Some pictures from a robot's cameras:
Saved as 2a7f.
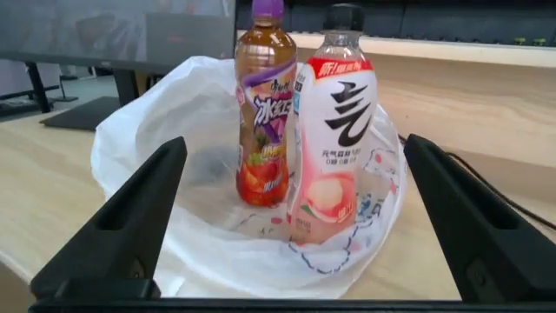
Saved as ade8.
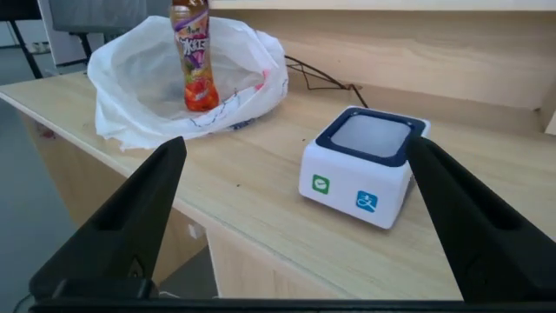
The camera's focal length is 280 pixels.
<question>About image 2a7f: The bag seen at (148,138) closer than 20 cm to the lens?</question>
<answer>no</answer>
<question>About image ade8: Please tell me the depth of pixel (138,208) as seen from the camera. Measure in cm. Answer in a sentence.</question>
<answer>In camera coordinates, pixel (138,208) has a depth of 8.1 cm.</answer>
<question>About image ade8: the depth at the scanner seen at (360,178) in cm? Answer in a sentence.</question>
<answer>The distance from the camera to the scanner seen at (360,178) is 26.3 cm.</answer>
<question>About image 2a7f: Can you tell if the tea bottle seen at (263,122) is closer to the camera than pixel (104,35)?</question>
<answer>yes</answer>
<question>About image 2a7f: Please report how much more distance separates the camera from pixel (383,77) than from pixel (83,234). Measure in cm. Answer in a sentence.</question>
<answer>Subtracting the depth of pixel (83,234) from that of pixel (383,77) gives 44.8 cm.</answer>
